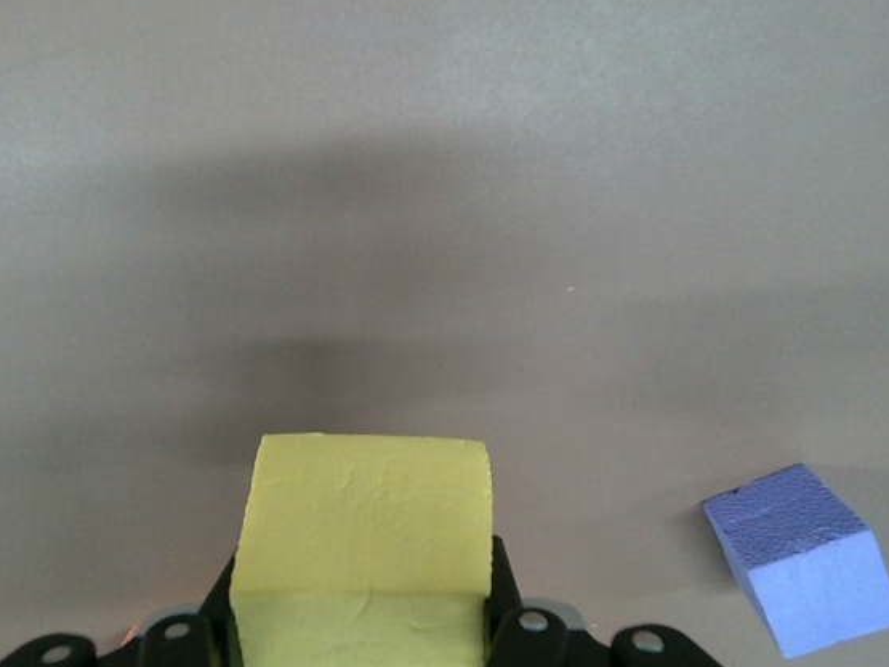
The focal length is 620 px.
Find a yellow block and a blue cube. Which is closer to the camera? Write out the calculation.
Yellow block: at (361, 582), depth ≈ 12.1 cm
Blue cube: at (804, 558), depth ≈ 28.9 cm
Compare the depths: 12.1 < 28.9
Closer: yellow block
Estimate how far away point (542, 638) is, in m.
0.11
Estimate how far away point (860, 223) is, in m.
0.29
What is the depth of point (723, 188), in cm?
29.4
